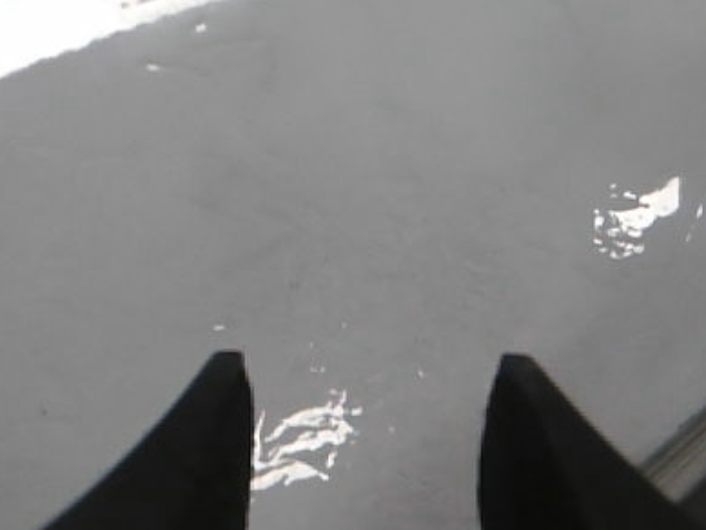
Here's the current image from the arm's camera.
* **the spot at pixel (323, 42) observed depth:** 31.5 cm
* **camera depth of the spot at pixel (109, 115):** 28.0 cm
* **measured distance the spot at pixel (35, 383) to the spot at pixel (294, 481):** 8.0 cm
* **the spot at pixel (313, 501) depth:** 27.8 cm
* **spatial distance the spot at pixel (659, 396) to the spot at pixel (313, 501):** 13.8 cm
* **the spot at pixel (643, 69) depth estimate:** 36.9 cm
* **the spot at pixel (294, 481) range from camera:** 27.8 cm
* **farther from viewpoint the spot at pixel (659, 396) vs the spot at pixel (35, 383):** The spot at pixel (659, 396)
